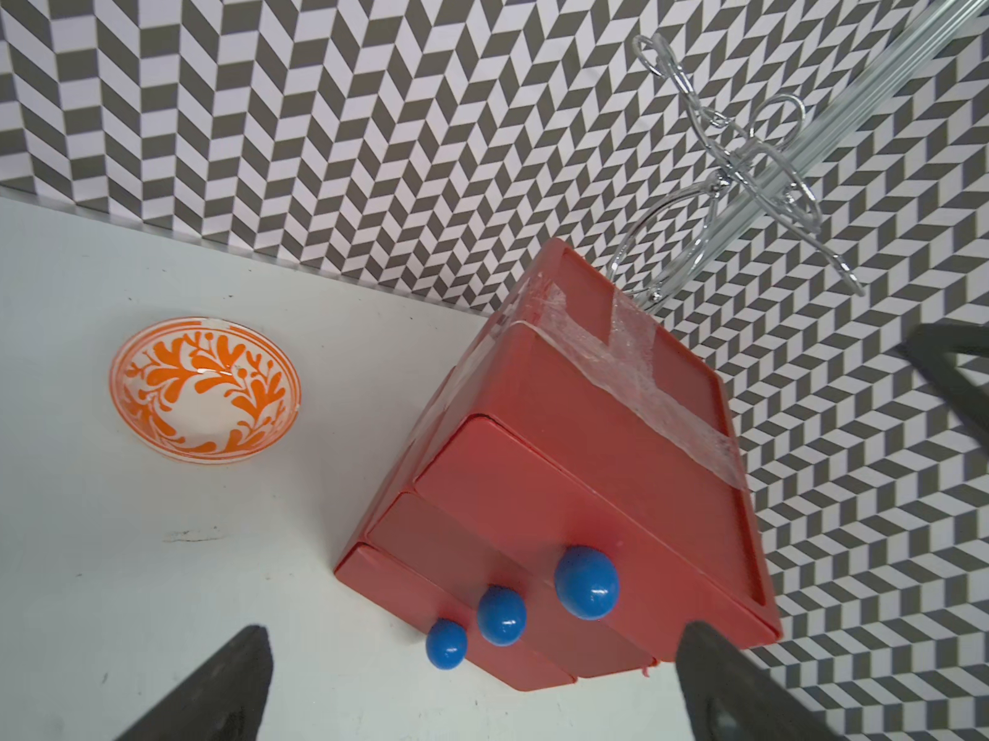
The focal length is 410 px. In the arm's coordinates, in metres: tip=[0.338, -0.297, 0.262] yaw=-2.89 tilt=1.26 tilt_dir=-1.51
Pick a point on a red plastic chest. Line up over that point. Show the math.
Red plastic chest: at (531, 469)
Going straight down, the gripper lands at: (241, 730)
Error right in the picture ~ 0.061 m
Error up in the picture ~ 0.074 m
Picture right, in the arm's axes = (cos(yaw), sin(yaw)) = (cos(-2.89), sin(-2.89)) = (-0.969, -0.249)
Picture up, in the arm's axes = (-sin(yaw), cos(yaw)) = (0.249, -0.969)
Move = error right * picture right + error up * picture up = 0.061 * (-0.969, -0.249) + 0.074 * (0.249, -0.969) = (-0.041, -0.087) m
Goal = tip + move = (0.338, -0.297) + (-0.041, -0.087) = (0.297, -0.384) m
Length of the move = sqrt((-0.041)**2 + (-0.087)**2) = 0.096 m
Lined up already (within 0.02 m)? 0.096 >= 0.02, so no
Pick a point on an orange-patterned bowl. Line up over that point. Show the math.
Orange-patterned bowl: at (202, 381)
Going straight down, the gripper lands at: (241, 730)
Error right in the picture ~ -0.097 m
Error up in the picture ~ 0.200 m
Picture right, in the arm's axes = (cos(yaw), sin(yaw)) = (cos(-2.89), sin(-2.89)) = (-0.969, -0.249)
Picture up, in the arm's axes = (-sin(yaw), cos(yaw)) = (0.249, -0.969)
Move = error right * picture right + error up * picture up = -0.097 * (-0.969, -0.249) + 0.200 * (0.249, -0.969) = (0.144, -0.170) m
Goal = tip + move = (0.338, -0.297) + (0.144, -0.170) = (0.482, -0.467) m
Length of the move = sqrt(0.144**2 + (-0.170)**2) = 0.223 m
Lined up already (within 0.02 m)? 0.223 >= 0.02, so no
